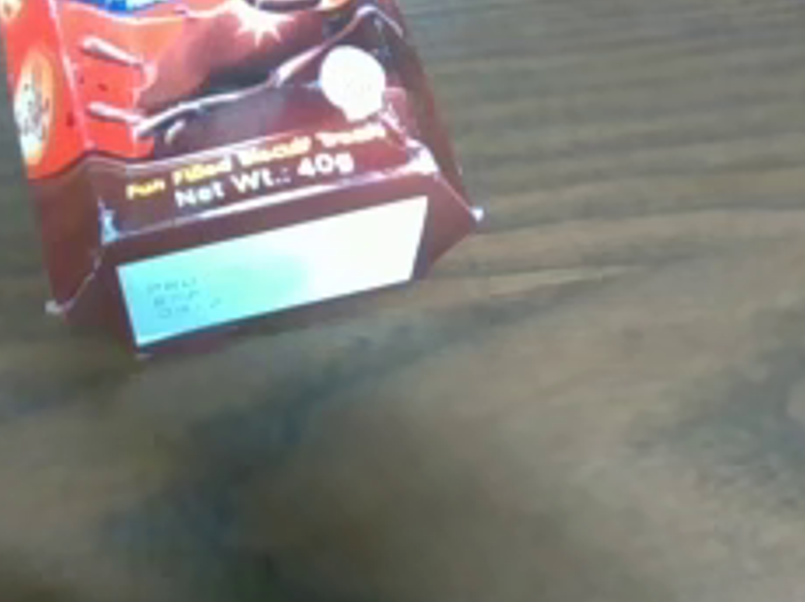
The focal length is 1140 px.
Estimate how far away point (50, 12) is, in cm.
20.3
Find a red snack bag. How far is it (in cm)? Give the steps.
Position in the image: (232, 131)
Edge pixels: (12, 80), (393, 4)
Span in the image = √((393 − 12)² + (80 − 4)²) = 389 px
Real span ≈ 7.0 cm
Distance = focal length × real span ÷ span in the image = 1140 × 7.0 ÷ 389 = 20.5 cm
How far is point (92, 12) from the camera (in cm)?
20.2
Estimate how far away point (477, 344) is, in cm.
22.5
